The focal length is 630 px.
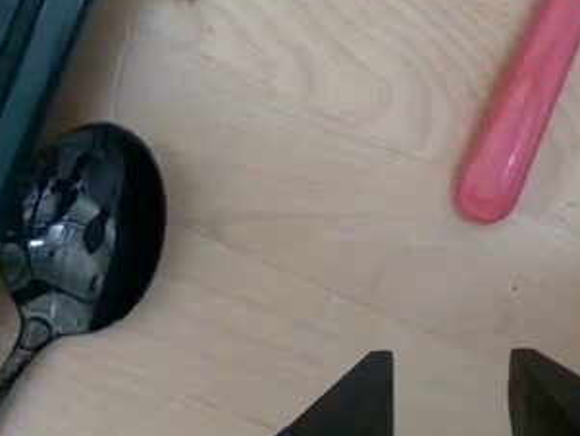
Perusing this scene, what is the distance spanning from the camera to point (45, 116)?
0.577 ft

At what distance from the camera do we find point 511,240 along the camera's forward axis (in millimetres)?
180

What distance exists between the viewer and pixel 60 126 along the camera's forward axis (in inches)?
7.14

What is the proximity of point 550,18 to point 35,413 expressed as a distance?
0.602ft

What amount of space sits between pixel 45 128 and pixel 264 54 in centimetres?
6.2

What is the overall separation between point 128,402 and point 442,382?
0.092 metres

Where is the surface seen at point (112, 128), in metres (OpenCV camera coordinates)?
(-0.044, -0.023, 0.171)

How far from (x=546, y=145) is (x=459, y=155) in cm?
2.7

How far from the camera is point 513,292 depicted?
18.0 centimetres

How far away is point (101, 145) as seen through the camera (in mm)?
169

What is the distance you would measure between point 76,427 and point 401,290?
102mm

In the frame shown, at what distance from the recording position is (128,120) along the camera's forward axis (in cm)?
18.0

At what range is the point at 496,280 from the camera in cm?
18.0

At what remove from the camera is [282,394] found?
0.184 m

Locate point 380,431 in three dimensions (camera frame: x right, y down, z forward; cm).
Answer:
(1.2, 2.8, 7.9)

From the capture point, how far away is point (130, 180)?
0.170 m

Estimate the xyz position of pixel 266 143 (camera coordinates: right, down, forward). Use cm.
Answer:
(-0.6, -2.1, 18.0)

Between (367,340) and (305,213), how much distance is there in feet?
0.137
